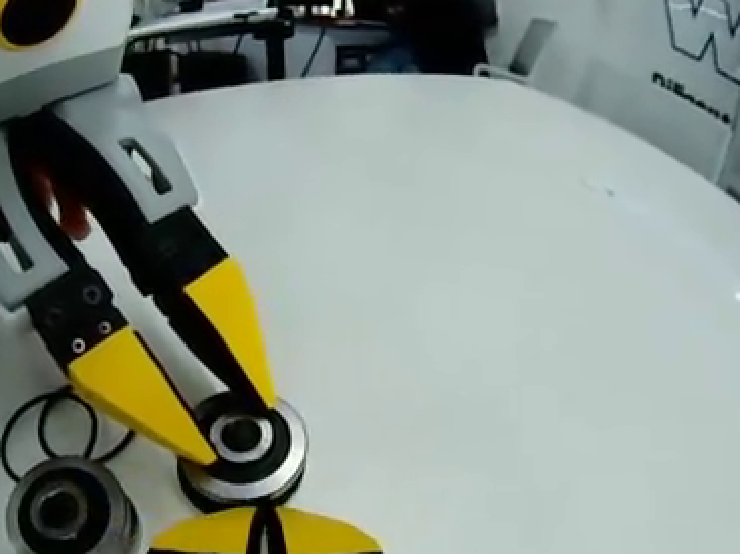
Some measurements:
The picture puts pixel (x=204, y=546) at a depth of 7.5 centimetres.
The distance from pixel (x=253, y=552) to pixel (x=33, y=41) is 14.3 centimetres.
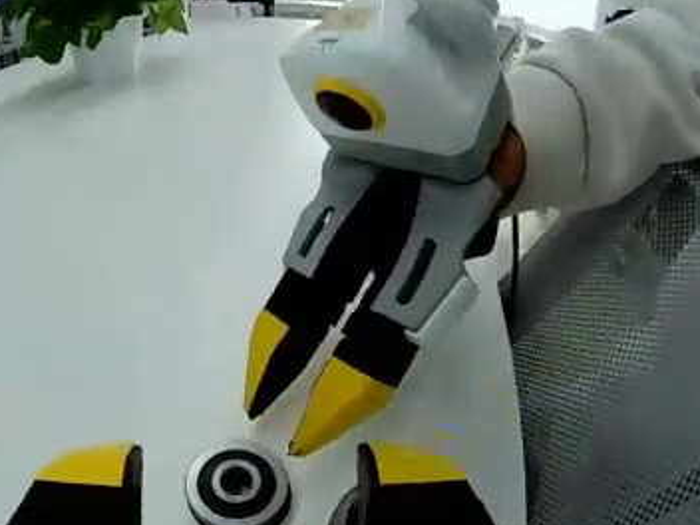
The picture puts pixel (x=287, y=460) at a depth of 17.8 centimetres.
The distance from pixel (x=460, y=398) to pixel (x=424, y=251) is 10.3 centimetres.
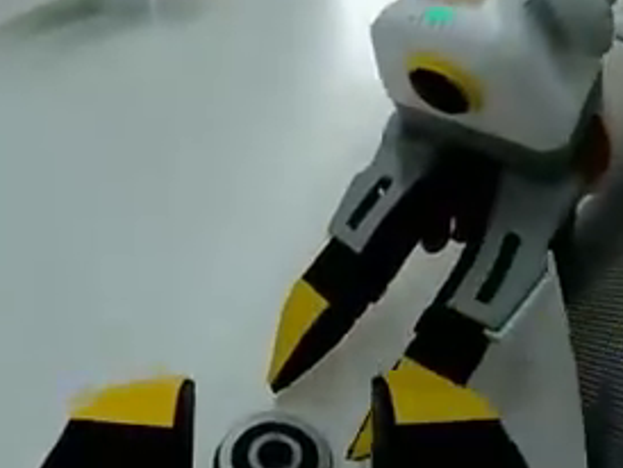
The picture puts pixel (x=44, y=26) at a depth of 64.0 centimetres.
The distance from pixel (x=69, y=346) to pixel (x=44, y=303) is 3.6 centimetres.
